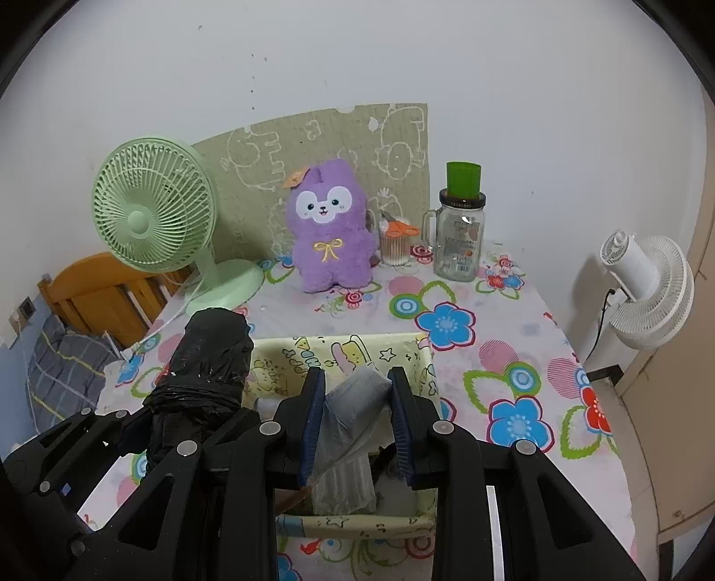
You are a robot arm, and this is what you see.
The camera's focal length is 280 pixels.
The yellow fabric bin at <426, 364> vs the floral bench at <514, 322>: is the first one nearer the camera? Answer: Yes.
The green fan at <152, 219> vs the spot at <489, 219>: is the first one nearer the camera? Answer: Yes.
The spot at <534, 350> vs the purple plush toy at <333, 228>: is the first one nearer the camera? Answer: Yes.
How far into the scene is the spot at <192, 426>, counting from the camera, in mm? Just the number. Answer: 98
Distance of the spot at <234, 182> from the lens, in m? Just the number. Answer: 0.466
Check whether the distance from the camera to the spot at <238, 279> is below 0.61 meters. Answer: Yes.
